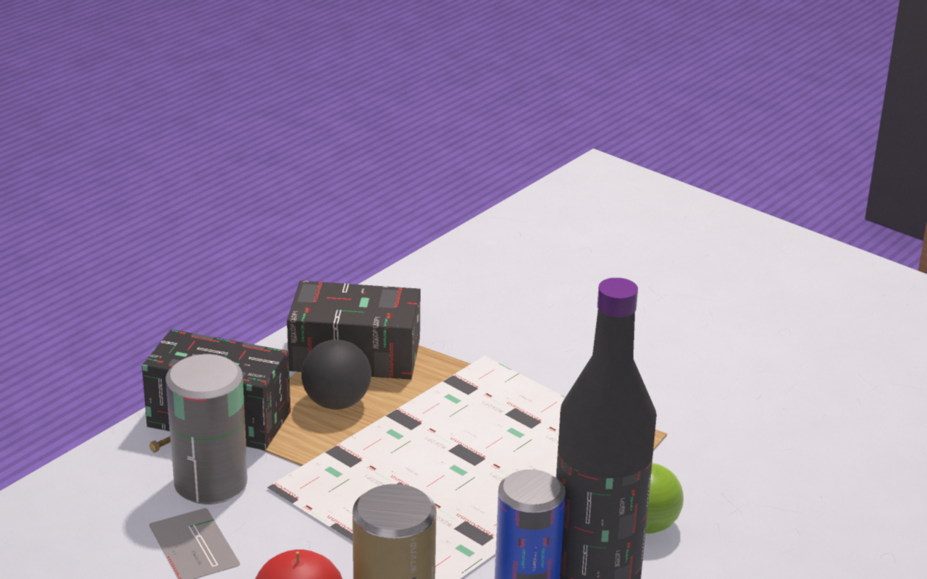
### Which is nearer to us in this shot, the ball at pixel <336, 374> or the surface at <345, 138>?
(A) the ball at pixel <336, 374>
(B) the surface at <345, 138>
A

### Please estimate how far the bolt at pixel <158, 444> lies from the can at pixel <207, 428>.
(A) 0.4 feet
(B) 0.2 feet
A

### How long would a straight line from the surface at <910, 298> to the box at pixel <357, 323> be?
(A) 3.4 feet
(B) 1.2 feet
(C) 2.0 feet
(D) 5.9 feet
C

### I want to know how far the can at pixel <207, 428> is from the camera.
(A) 1.7 feet
(B) 2.4 feet
(C) 3.5 feet
(D) 5.1 feet
D

### how far is it the ball at pixel <336, 374> to the surface at <469, 462>
(A) 1.3 feet
(B) 0.8 feet
(C) 0.5 feet
(D) 0.3 feet
C

### What's the range from the camera to the surface at <469, 462>?
(A) 3.0 feet
(B) 5.5 feet
B

